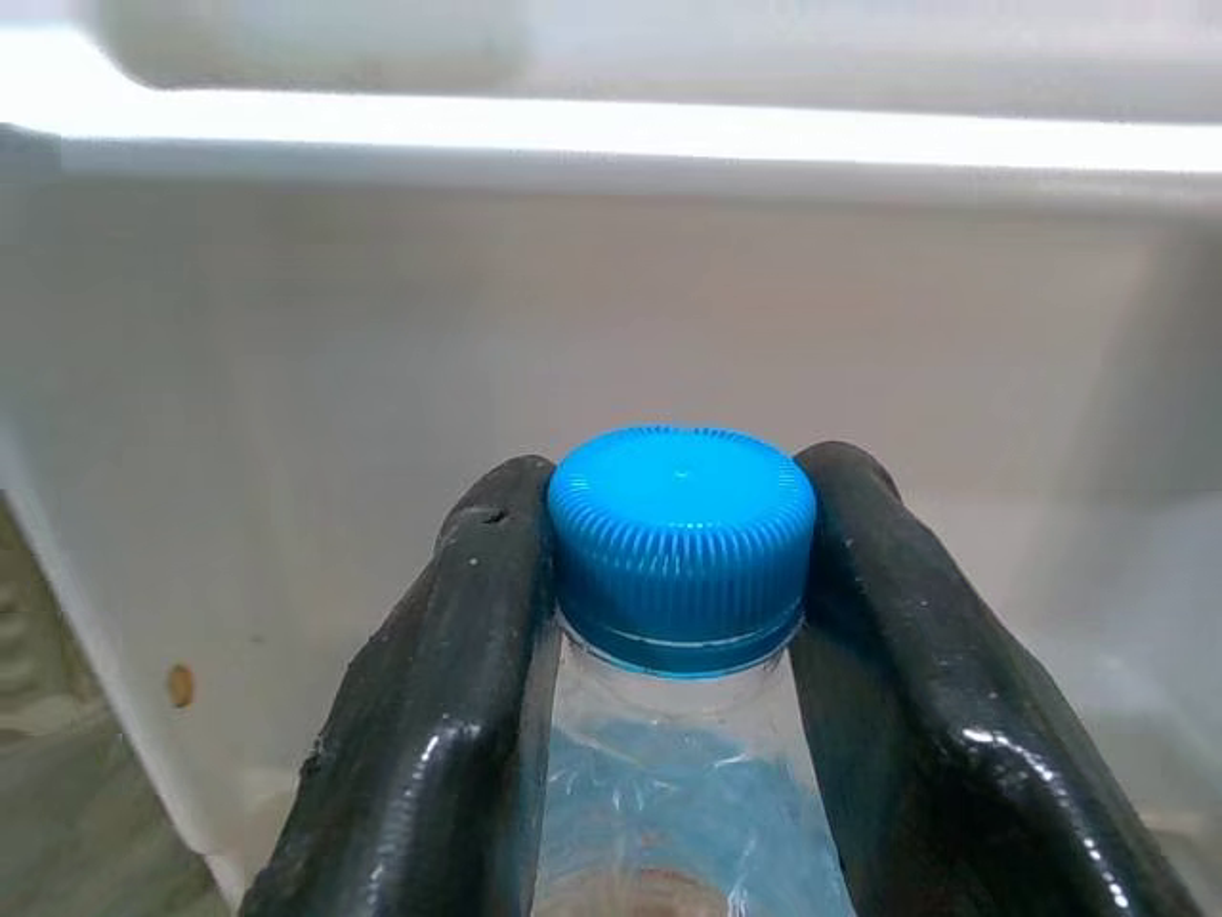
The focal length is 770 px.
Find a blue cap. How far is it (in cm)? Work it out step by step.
Location: (684, 526)
Opposite edges: (558, 551), (808, 551)
Apparent size = 808 - 558 = 250 px
True size ≈ 2.6 cm
Depth = focal length · true size / apparent size = 770 · 2.6 / 250 = 8.0 cm
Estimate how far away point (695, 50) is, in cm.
18.2
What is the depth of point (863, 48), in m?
0.182
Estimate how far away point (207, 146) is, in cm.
13.3
